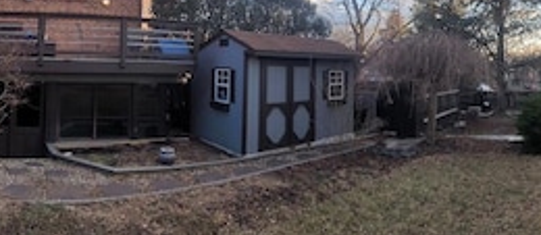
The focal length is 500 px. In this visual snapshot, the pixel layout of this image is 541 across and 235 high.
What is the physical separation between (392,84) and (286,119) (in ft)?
14.0

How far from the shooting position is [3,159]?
10.4 meters

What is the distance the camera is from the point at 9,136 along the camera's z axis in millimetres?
11085

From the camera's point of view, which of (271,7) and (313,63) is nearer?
(313,63)

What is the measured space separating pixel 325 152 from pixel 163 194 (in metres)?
5.38

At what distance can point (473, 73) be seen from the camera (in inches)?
565

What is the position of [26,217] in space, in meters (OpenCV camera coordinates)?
(-2.82, 1.15, 6.05)

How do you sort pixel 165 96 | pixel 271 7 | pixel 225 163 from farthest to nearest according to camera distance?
1. pixel 271 7
2. pixel 165 96
3. pixel 225 163

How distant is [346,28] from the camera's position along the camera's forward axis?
29401 mm

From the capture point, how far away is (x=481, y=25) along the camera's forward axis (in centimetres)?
2299

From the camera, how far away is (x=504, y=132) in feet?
53.0

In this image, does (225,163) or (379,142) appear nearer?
(225,163)

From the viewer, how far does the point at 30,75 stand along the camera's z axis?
34.4 feet

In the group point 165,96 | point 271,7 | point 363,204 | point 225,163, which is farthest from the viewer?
point 271,7

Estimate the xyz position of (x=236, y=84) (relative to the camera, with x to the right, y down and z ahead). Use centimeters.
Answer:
(-76, -79, 1166)

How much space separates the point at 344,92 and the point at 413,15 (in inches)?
459

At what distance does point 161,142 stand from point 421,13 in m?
16.1

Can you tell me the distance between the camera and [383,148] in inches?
505

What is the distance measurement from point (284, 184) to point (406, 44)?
7.27 m

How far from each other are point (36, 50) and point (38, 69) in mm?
473

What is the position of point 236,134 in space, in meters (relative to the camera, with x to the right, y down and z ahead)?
(-0.75, 0.36, 11.58)

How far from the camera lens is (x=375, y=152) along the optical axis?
12.5m
